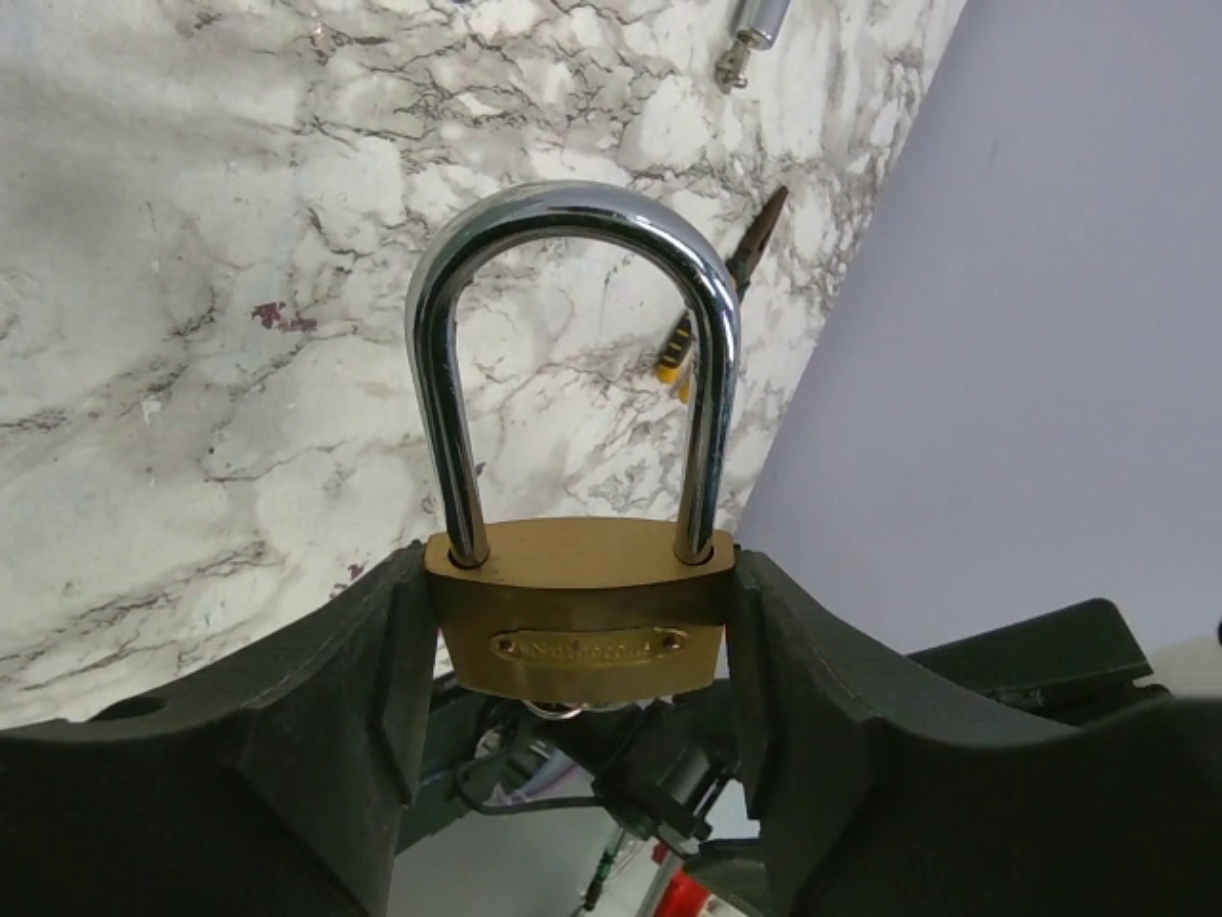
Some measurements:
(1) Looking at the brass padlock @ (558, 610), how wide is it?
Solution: 4.6 centimeters
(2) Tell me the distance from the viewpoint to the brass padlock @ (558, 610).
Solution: 12.7 centimeters
